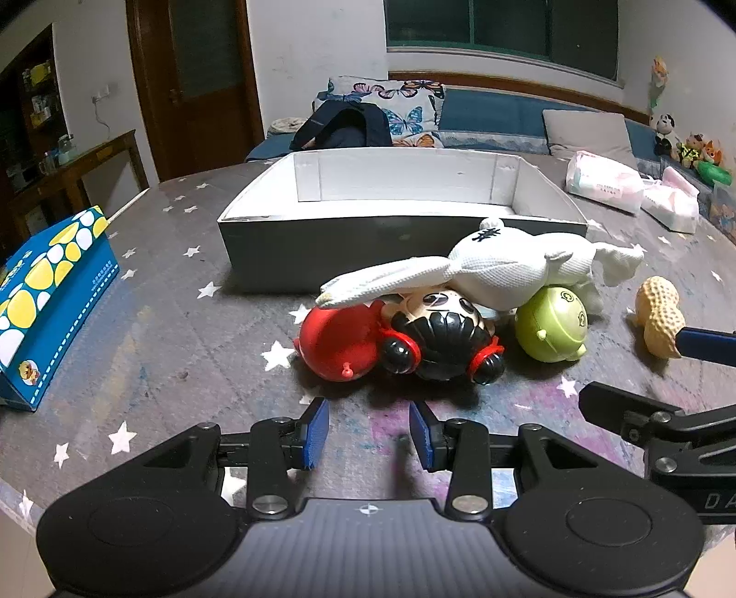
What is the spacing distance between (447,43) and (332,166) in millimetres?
2504

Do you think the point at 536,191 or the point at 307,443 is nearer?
the point at 307,443

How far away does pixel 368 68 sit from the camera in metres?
1.579

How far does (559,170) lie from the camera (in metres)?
0.518

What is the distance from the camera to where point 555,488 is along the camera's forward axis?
0.196 feet

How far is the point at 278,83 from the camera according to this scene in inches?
63.23

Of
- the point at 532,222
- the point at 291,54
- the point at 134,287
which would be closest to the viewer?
the point at 532,222

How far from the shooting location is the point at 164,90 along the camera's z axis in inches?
63.96

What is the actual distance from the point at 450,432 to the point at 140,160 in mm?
2689

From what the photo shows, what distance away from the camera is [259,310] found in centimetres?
26.5

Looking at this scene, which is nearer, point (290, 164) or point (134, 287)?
point (134, 287)

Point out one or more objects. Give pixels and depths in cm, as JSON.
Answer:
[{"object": "green round toy", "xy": [552, 326], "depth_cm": 17.7}, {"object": "grey cardboard box", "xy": [294, 249], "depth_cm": 24.3}, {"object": "white plush rabbit", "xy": [487, 272], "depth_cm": 17.1}, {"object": "peanut toy", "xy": [657, 313], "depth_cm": 18.7}]

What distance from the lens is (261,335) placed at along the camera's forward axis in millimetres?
243

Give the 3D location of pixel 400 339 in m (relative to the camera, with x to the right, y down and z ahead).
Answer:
(0.015, 0.008, 0.170)

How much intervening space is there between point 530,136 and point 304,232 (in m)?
2.017

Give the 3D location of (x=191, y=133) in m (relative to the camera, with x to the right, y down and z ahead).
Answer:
(-1.281, -1.363, 1.923)

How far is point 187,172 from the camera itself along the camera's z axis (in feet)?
6.959

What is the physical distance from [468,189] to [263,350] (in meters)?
0.300
